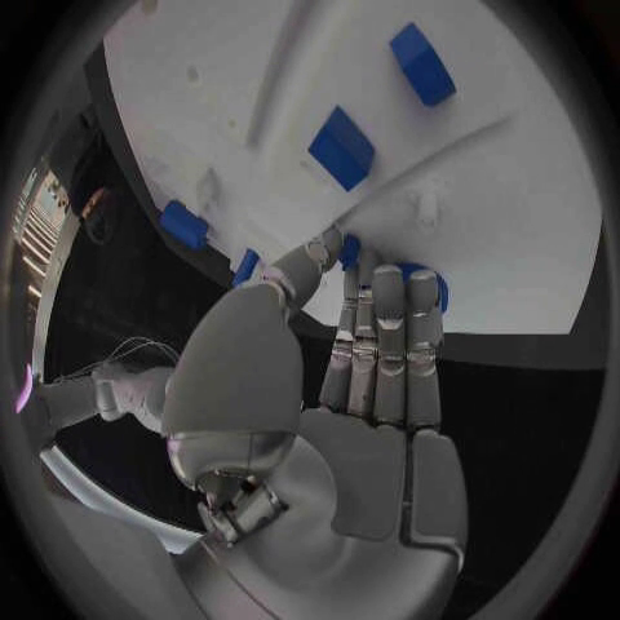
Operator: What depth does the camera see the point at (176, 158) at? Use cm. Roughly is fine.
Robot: About 11 cm
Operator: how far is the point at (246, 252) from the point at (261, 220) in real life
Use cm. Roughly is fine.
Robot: About 4 cm
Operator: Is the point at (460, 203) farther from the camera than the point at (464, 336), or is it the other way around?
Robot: The point at (464, 336)
